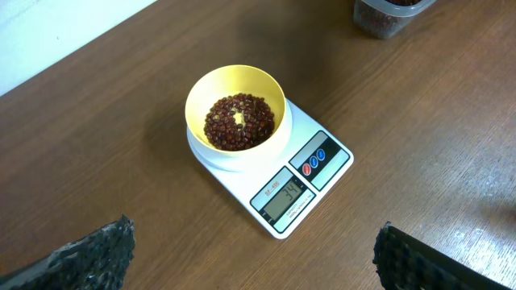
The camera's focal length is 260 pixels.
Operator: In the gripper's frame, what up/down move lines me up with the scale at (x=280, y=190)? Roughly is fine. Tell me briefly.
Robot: You'd move 13 cm down.
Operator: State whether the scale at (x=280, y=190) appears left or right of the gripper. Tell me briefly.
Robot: Should be right.
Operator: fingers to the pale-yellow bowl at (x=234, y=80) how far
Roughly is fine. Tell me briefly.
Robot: It measures 28 cm.
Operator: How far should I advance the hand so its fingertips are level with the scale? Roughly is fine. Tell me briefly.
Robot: Around 20 cm to go.
